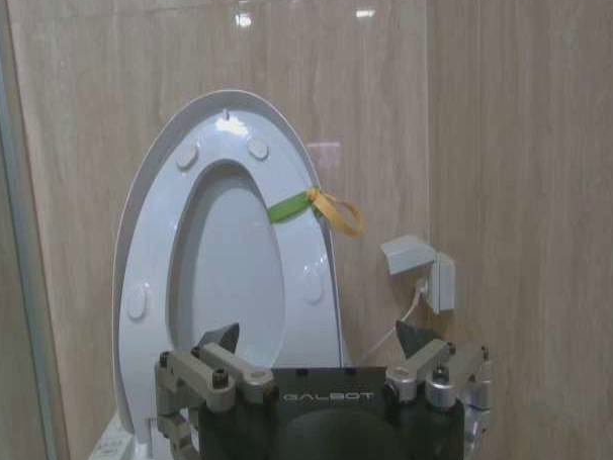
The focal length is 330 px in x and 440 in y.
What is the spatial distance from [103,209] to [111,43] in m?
0.326

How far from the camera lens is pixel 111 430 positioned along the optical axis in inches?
25.02

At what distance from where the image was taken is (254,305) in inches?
24.27

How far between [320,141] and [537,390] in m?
0.619

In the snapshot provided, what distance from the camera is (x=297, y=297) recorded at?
0.542 meters

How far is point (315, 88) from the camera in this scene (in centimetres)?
87.2

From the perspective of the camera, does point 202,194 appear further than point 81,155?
No

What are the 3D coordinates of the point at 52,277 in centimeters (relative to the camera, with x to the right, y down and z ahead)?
(-71.3, 10.0, 90.7)

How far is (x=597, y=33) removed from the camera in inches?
15.53

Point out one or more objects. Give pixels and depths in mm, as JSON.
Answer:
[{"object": "lid", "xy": [238, 278], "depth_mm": 616}]

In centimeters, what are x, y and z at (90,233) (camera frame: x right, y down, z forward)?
(-59.5, 0.6, 89.3)

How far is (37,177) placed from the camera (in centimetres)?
87.5

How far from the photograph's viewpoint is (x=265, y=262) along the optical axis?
613 millimetres

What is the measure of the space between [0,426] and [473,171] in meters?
1.243

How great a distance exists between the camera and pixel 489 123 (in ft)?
2.014

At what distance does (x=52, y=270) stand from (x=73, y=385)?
0.257m

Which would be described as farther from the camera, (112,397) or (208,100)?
(112,397)
